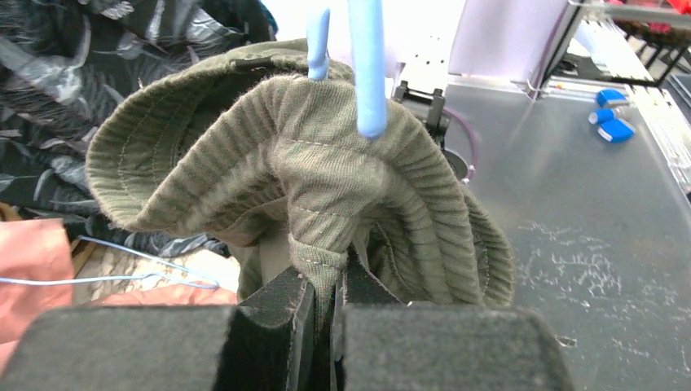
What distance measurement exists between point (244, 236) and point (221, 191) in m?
0.032

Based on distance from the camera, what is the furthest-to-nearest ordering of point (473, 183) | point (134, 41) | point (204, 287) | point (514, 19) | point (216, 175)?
point (514, 19), point (473, 183), point (204, 287), point (134, 41), point (216, 175)

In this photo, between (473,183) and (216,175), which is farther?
(473,183)

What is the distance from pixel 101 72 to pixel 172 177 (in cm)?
30.0

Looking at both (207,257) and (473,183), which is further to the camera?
(473,183)

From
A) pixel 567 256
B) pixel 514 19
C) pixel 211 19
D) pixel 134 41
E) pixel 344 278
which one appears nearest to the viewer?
pixel 344 278

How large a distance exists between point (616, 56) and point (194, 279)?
1.046 metres

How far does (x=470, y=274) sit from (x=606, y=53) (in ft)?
3.333

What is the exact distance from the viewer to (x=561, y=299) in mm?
454

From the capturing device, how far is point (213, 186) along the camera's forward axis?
0.403ft

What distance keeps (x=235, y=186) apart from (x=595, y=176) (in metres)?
0.661

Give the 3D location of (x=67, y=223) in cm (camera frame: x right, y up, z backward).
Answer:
(-33.3, -2.8, -41.3)

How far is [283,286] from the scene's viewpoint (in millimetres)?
90

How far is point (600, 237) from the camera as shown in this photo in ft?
1.694

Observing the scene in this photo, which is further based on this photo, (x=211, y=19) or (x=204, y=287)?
(x=204, y=287)

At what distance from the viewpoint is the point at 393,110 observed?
0.100 meters

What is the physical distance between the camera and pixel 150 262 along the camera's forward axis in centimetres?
46.6

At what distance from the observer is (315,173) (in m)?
0.095

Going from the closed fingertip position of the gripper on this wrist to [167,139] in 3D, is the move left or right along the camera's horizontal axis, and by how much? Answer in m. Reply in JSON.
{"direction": "left", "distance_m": 0.078}

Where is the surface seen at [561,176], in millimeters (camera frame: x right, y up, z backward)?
(359, 40, -592)

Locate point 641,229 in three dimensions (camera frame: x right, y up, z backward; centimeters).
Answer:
(44.5, -4.5, -52.9)

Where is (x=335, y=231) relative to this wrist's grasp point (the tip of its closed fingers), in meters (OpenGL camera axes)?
(0.003, 0.010, 0.050)

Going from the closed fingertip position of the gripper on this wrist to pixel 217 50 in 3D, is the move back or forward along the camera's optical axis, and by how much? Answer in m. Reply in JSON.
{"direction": "forward", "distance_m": 0.163}

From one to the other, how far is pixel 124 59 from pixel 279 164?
32.3 cm

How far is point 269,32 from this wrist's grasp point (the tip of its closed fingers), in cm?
28.6

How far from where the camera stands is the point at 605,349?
417 mm

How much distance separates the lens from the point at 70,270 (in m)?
0.364
